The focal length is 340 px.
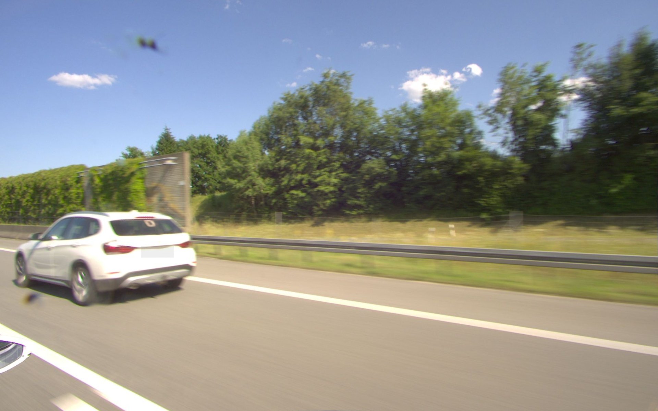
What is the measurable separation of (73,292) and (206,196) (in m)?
57.4

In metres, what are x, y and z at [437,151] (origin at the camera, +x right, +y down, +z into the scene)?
(10.20, -5.48, 31.69)

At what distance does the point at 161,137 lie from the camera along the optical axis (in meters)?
63.0

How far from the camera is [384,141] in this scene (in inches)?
1399

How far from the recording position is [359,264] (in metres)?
9.51

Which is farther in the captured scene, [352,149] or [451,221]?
[352,149]

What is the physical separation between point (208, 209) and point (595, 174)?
49.2m

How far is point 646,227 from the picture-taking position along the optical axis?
23.5m

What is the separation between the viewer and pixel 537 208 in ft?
93.7

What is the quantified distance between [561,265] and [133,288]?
7598 mm

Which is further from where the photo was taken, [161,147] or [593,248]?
[161,147]

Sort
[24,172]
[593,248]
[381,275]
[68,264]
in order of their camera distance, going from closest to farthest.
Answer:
[68,264] < [381,275] < [593,248] < [24,172]

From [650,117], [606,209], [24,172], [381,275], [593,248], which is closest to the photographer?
[381,275]

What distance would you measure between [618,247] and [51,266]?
55.9 feet

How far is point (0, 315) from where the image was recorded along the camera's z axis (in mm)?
5028

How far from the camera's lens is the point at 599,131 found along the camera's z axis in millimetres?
26210

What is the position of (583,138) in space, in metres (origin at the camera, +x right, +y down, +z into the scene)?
(19.80, -5.48, 26.27)

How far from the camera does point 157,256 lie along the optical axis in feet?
16.7

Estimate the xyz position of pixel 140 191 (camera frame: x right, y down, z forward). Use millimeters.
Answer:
(-9932, -1003, 17680)

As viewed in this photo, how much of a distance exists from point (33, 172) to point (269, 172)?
27.0m

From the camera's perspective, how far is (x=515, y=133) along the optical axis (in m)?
30.5

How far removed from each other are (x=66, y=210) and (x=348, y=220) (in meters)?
24.9

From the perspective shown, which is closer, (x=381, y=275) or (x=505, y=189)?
(x=381, y=275)
